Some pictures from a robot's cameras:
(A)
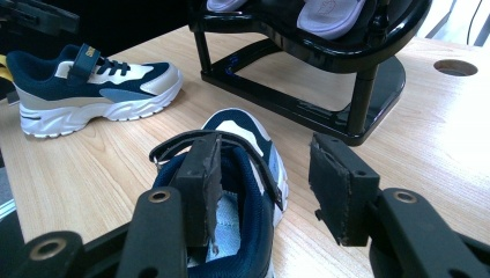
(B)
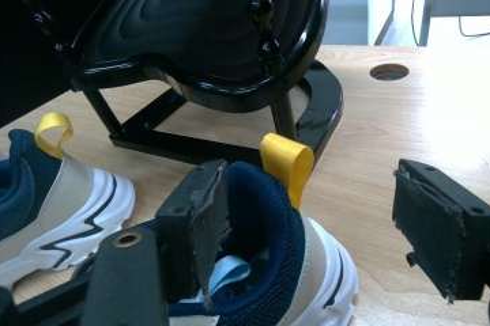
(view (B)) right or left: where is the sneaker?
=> Left.
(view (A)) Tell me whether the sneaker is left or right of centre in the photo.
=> Left.
